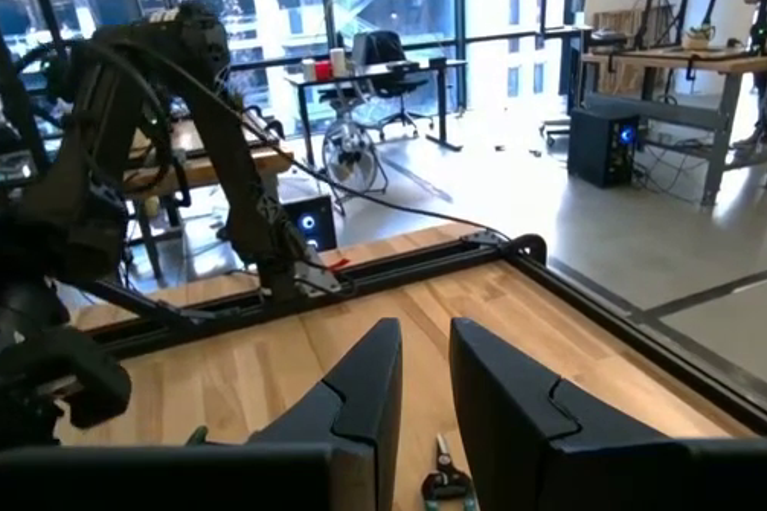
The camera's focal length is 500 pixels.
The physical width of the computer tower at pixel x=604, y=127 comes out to 42.4 cm.
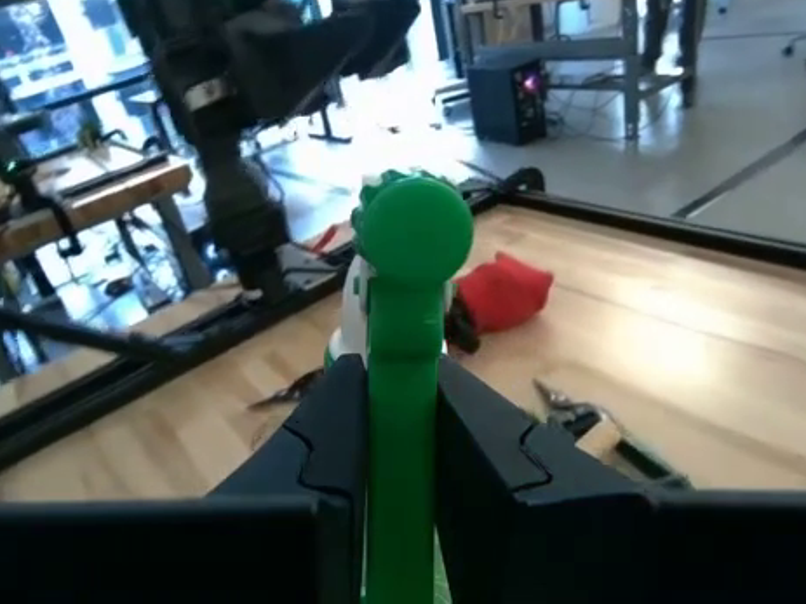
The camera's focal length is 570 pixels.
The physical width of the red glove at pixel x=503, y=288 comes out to 7.8 cm.
